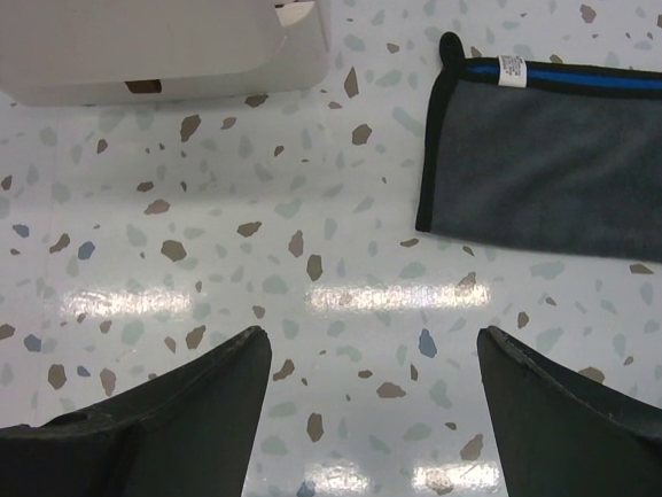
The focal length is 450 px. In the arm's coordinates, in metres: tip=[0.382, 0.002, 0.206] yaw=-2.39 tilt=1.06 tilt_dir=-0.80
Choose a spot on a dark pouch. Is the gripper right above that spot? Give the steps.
Dark pouch: at (574, 161)
Spot straight below the gripper: (385, 354)
Gap right in the picture ~ 0.147 m
Gap up in the picture ~ 0.145 m
Picture right, in the arm's axes = (cos(yaw), sin(yaw)) = (cos(-2.39), sin(-2.39)) = (-0.731, -0.683)
Picture up, in the arm's axes = (-sin(yaw), cos(yaw)) = (0.683, -0.731)
Move = gap right * picture right + gap up * picture up = 0.147 * (-0.731, -0.683) + 0.145 * (0.683, -0.731) = (-0.008, -0.206) m
New position = tip + move = (0.382, 0.002) + (-0.008, -0.206) = (0.374, -0.204) m
Distance to move = sqrt((-0.008)**2 + (-0.206)**2) = 0.206 m
Lined up (within 0.02 m)? 0.206 >= 0.02, so no
